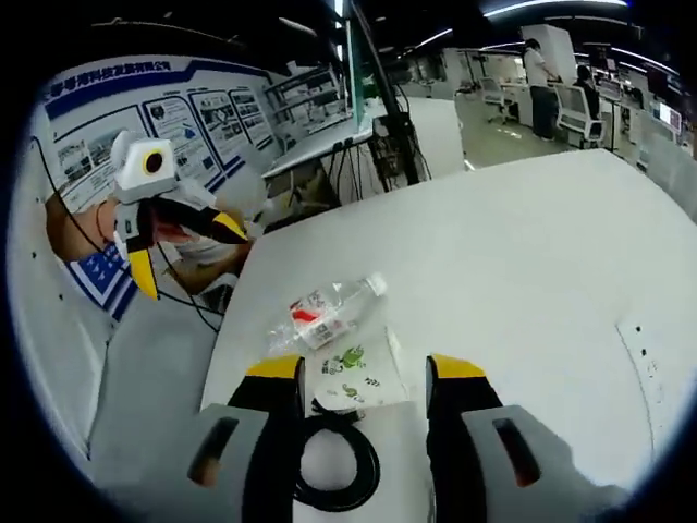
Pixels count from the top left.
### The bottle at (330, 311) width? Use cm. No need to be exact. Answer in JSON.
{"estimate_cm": 6}

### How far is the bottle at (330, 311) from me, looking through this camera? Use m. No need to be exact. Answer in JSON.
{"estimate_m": 0.24}

